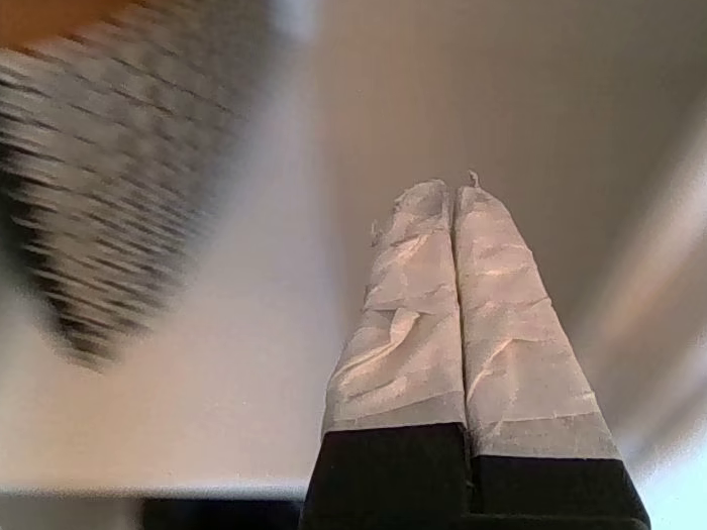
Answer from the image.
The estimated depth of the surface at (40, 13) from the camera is 30 cm.
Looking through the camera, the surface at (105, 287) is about 41 cm away.
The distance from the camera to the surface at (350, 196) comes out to 57 cm.
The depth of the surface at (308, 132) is 62 cm.
